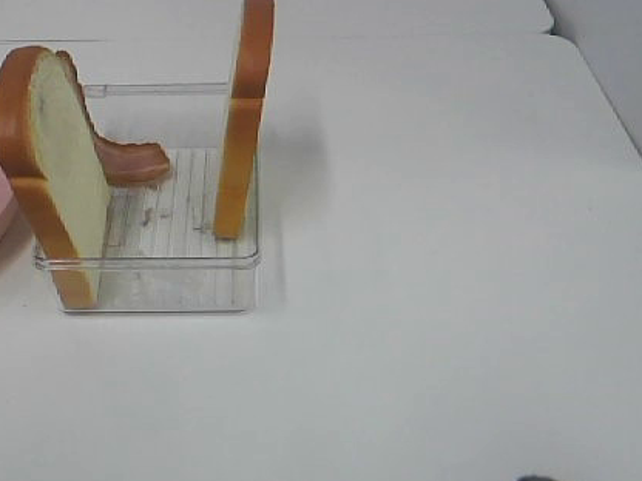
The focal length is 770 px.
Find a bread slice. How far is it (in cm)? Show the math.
Location: (37, 121)
Endpoints: (18, 50), (76, 256)
Apparent size = sqrt((76 - 18)^2 + (256 - 50)^2) = 214 px
Real size ≈ 11.2 cm
Distance from the camera = focal length * real size / apparent size = 770 * 11.2 / 214 = 40.3 cm
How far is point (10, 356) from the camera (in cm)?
45.8
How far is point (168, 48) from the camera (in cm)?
68.3
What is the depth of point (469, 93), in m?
0.625
